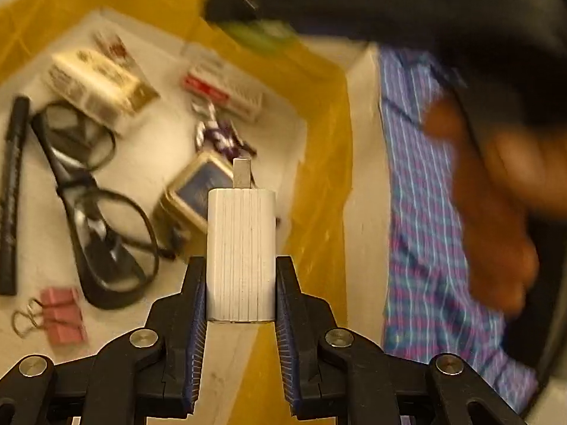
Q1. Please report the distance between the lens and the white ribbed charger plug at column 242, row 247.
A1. roughly 4.3 inches

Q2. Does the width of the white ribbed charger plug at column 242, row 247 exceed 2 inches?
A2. no

